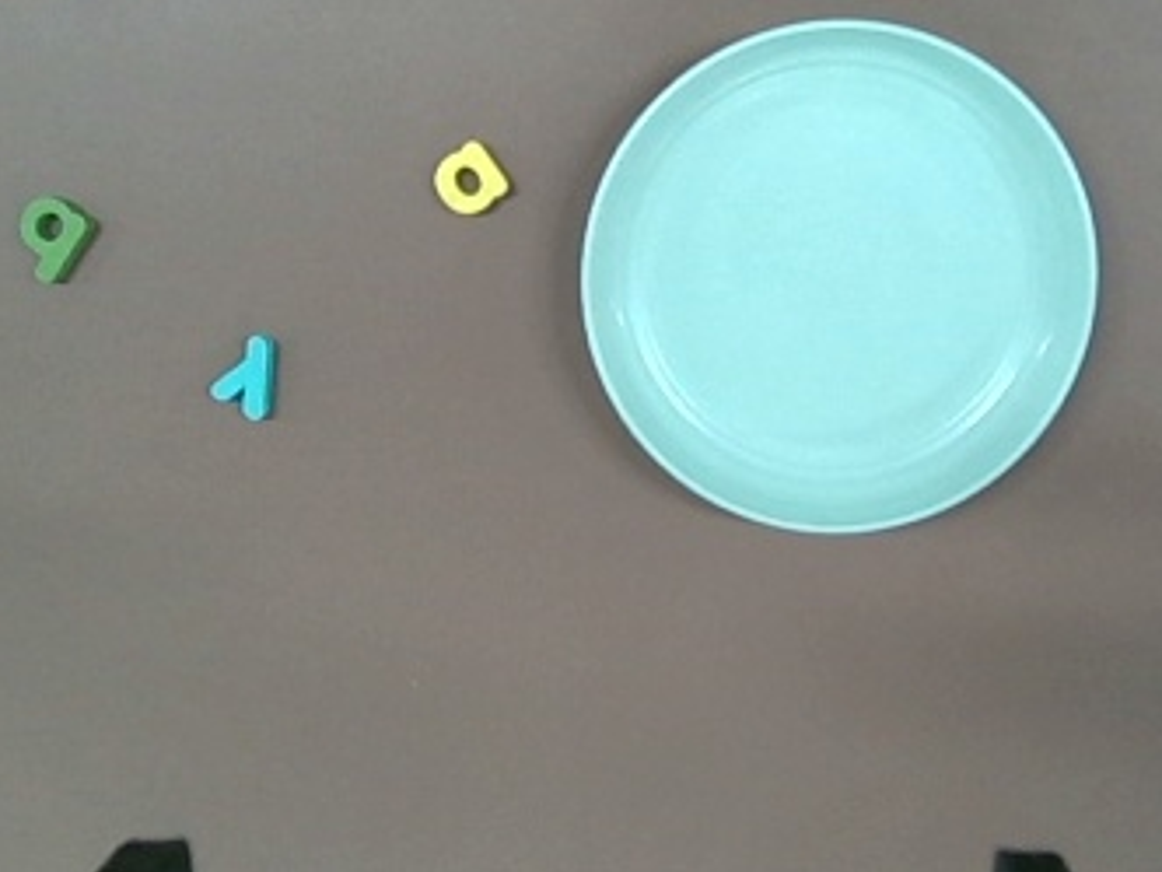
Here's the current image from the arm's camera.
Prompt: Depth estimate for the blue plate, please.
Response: 539mm

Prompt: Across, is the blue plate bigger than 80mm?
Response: yep

